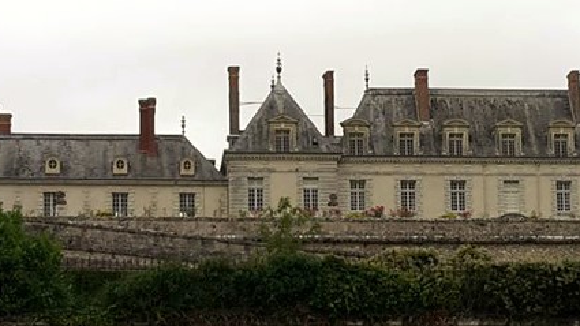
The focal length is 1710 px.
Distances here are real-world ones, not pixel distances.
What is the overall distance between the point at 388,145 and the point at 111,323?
32.9m

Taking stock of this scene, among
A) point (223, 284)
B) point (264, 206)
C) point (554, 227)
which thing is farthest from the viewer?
point (264, 206)

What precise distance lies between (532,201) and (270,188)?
938 centimetres

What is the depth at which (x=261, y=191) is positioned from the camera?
6012 centimetres

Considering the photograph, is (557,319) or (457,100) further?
(457,100)

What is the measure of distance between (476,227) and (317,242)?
408cm

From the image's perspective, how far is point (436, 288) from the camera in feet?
97.7

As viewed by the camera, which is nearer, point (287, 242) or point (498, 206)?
point (287, 242)

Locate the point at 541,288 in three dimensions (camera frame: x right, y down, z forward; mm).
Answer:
(4404, 2204, 29804)

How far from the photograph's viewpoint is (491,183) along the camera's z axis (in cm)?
6102

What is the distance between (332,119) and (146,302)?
34.1 metres

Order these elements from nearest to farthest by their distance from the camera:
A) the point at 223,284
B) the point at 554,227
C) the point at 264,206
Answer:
the point at 223,284 < the point at 554,227 < the point at 264,206

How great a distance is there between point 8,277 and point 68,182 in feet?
102

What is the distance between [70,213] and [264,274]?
3034 centimetres

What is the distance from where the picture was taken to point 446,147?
61.1 meters

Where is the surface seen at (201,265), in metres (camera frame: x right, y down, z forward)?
(-1.56, 1.80, 30.21)

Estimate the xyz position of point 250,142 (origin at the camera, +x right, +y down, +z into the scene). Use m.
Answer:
(-1.39, -0.72, 60.51)

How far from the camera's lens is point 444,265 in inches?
1201

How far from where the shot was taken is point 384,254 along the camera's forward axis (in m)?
31.8

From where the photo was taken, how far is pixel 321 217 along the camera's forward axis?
142ft

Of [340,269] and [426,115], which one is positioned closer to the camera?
[340,269]

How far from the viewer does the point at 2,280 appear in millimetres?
29355

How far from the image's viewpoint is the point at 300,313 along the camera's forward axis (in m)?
29.8
